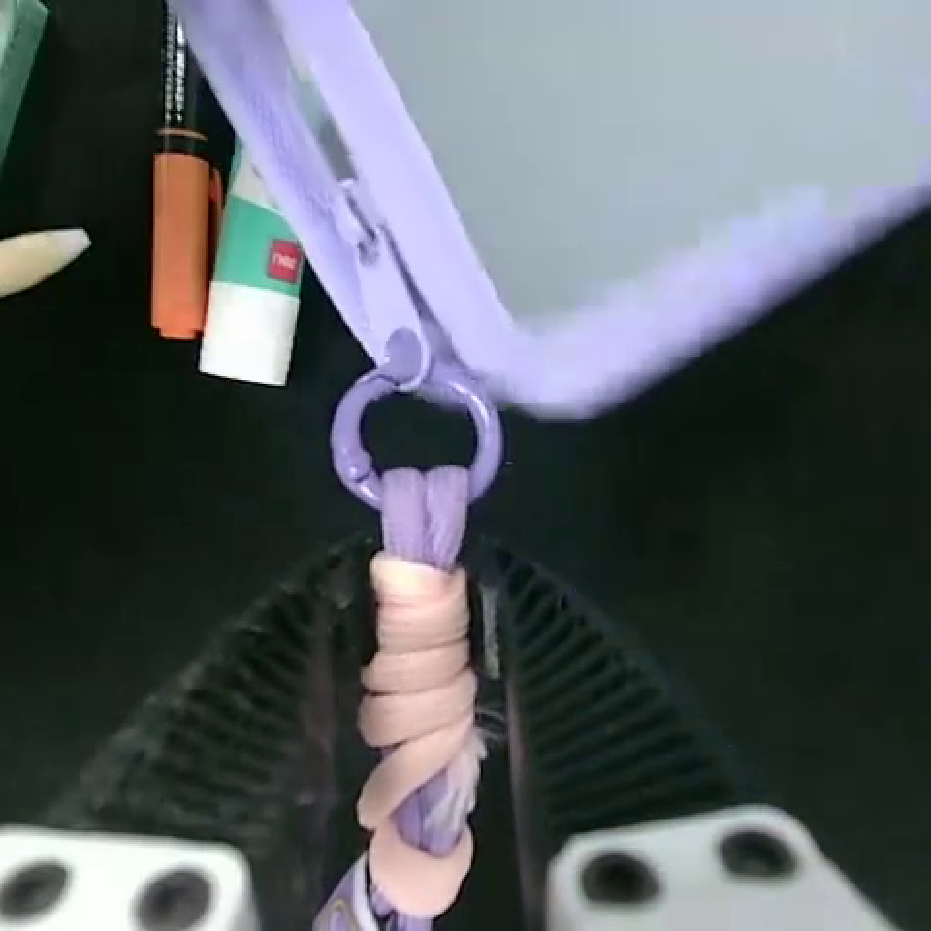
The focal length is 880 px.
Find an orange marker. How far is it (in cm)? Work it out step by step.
Position in the image: (192, 156)
Edge pixels: (156, 173), (222, 178)
Apparent size = sqrt((222 - 156)^2 + (178 - 173)^2) = 66 px
Real size: about 1.5 cm
Distance = focal length * real size / apparent size = 880 * 1.5 / 66 = 20.0 cm
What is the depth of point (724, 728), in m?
0.243
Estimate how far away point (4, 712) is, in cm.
21.9
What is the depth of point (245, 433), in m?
0.218
